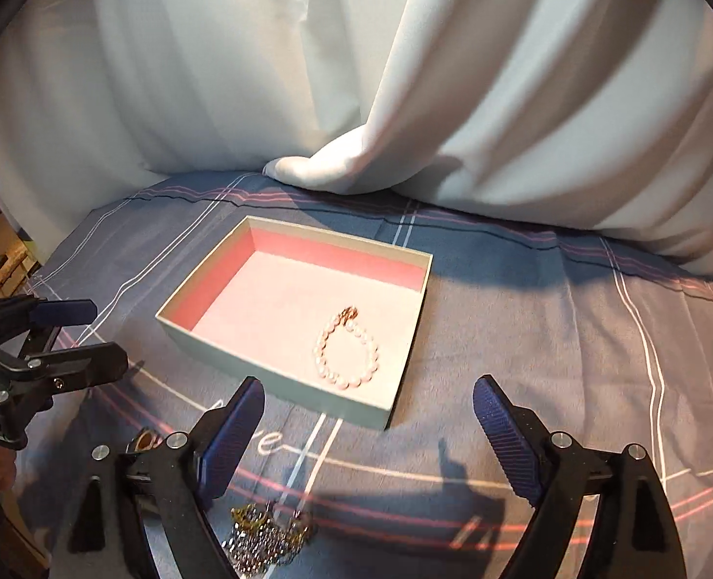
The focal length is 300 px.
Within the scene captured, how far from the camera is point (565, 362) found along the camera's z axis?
214 mm

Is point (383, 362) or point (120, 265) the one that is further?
point (120, 265)

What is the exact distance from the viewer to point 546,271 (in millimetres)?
297

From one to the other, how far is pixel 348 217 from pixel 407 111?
186 millimetres

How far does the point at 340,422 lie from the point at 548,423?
0.163 meters

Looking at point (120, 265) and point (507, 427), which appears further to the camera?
point (120, 265)

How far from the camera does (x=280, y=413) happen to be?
8.21 inches

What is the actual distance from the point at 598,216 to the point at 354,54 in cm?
35.8

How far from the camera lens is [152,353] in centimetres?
23.8

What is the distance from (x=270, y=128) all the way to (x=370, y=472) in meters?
0.455

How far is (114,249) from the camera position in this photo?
1.240 ft

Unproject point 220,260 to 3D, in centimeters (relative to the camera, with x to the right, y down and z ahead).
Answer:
(-13.6, -2.9, 27.7)

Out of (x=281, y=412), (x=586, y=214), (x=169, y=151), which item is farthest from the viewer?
(x=169, y=151)

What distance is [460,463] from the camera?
0.561 feet

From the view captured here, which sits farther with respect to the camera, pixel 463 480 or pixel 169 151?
pixel 169 151

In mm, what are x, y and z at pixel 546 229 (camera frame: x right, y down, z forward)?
(258, -84, 344)

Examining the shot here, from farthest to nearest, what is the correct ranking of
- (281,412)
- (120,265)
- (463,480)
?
1. (120,265)
2. (281,412)
3. (463,480)

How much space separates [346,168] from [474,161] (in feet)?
0.404

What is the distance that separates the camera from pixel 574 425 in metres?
0.175

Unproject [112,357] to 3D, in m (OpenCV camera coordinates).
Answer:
(-0.111, 0.029, 0.100)

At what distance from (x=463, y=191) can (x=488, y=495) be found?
29.0 centimetres

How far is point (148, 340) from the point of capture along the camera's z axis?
25.0 centimetres

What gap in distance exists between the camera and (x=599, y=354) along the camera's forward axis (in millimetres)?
214
